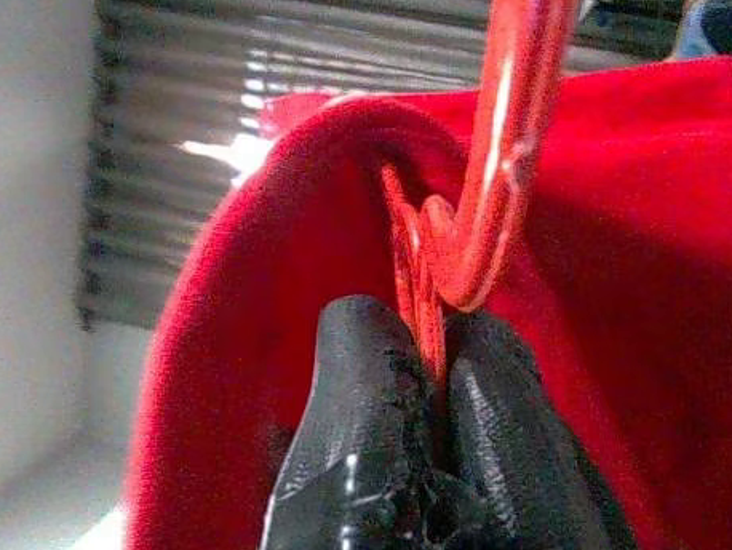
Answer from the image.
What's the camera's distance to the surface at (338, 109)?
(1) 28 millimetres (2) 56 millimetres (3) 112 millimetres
(3)
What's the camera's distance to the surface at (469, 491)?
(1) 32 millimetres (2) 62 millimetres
(2)
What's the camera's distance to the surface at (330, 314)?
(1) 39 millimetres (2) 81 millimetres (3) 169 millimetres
(2)
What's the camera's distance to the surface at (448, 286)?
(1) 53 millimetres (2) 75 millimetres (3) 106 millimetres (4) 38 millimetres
(2)
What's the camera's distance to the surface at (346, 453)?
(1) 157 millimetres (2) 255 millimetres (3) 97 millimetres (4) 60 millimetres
(4)
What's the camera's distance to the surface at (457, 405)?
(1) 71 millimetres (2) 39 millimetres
(1)
